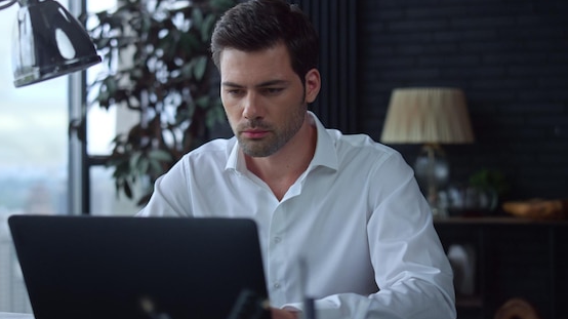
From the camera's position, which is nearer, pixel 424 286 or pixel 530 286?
pixel 424 286

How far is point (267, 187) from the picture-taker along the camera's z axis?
3599mm

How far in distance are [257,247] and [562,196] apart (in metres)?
6.42

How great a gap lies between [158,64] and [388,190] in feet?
16.2

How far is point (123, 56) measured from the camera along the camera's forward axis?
8.87 meters

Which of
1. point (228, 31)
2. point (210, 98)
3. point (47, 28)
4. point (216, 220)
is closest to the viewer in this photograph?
point (216, 220)

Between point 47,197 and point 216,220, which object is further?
point 47,197

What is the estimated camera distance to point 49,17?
275cm

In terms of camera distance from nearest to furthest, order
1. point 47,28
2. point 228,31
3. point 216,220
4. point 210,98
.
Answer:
point 216,220 < point 47,28 < point 228,31 < point 210,98

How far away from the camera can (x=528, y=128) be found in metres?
8.20

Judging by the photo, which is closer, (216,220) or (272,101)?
(216,220)

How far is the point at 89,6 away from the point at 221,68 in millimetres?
5415

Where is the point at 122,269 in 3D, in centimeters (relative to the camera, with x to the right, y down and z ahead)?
(-20, 14, 200)

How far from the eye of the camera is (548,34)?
8100 millimetres

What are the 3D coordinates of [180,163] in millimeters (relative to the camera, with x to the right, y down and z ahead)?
(-244, 10, 3751)

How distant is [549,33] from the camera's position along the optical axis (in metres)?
8.09

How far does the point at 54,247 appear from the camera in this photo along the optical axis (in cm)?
212

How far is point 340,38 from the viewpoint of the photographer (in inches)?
335

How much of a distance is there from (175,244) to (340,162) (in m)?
1.68

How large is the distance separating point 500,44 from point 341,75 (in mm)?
868

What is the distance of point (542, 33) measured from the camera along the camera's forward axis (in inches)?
319

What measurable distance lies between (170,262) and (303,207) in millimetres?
1602

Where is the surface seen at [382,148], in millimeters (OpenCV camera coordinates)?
(230, -26, 3681)
